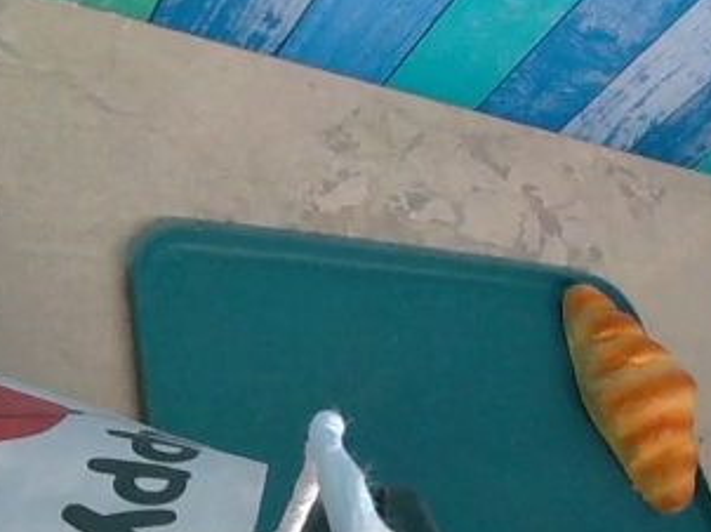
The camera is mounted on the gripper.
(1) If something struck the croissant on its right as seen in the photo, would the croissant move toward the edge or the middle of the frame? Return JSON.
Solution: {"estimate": "the middle"}
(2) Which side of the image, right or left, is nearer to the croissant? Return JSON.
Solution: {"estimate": "right"}
